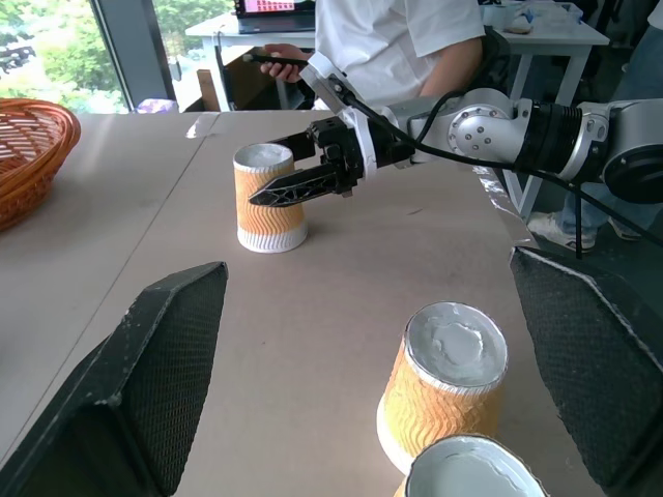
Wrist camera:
The person at <395, 40> lies at roughly 83.3 centimeters from the camera.
As far as I can tell, pixel <303, 425> is 25.5 centimeters from the camera.
Pixel <388, 31> appears at a camera distance of 82.7 centimeters.
Between pixel <477, 412> and pixel <45, 388>, the lens is nearest to pixel <477, 412>.
Between pixel <42, 196> and pixel <608, 333>, the lens is nearest to pixel <608, 333>.
Straight-line distance, pixel <608, 333> to the person at <395, 40>: 89.3 centimeters.
